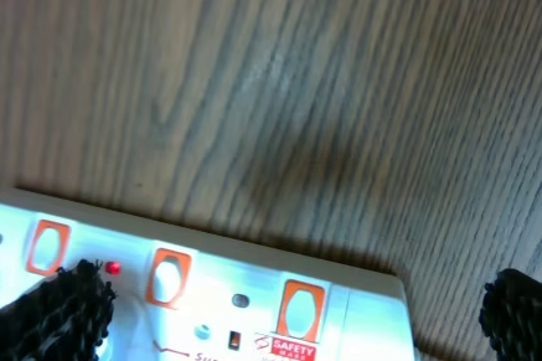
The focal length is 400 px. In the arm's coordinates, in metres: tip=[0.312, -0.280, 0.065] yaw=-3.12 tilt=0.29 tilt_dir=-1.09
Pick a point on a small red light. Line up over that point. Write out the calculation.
Small red light: at (113, 266)
Going straight down, the gripper lands at: (330, 195)
Offset right in the picture ≈ -0.086 m
Offset up in the picture ≈ -0.027 m
Picture right, in the arm's axes = (cos(yaw), sin(yaw)) = (cos(-3.12), sin(-3.12)) = (-1.000, -0.022)
Picture up, in the arm's axes = (-sin(yaw), cos(yaw)) = (0.022, -1.000)
Move = offset right × picture right + offset up × picture up = -0.086 × (-1.000, -0.022) + (-0.027) × (0.022, -1.000) = (0.085, 0.029) m
Target = tip + move = (0.312, -0.280) + (0.085, 0.029) = (0.397, -0.251) m
Distance to move = √(0.085² + 0.029²) = 0.090 m
Lined up to begin with (within 0.02 m)? 0.090 ≥ 0.02, so no
